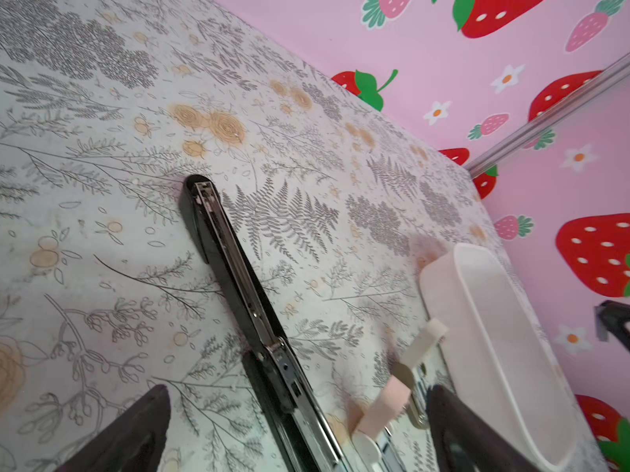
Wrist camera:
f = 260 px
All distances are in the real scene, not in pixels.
[INFO] Euclidean distance pixel column 549, row 240 to pixel column 144, row 172: 87.2 centimeters
[INFO] pixel column 549, row 240 range from camera: 69.4 centimeters
[INFO] extra camera distance pixel column 461, row 166 compared to pixel column 459, row 207: 22.0 centimeters
[INFO] pixel column 144, row 172 camera distance: 21.8 centimeters
[INFO] distant one of pixel column 474, row 96, pixel column 290, row 441: Pixel column 474, row 96
[INFO] dist pixel column 496, row 224 to pixel column 459, row 207: 24.4 centimeters
[INFO] distance pixel column 290, row 441 to pixel column 461, row 166: 89.5 centimeters
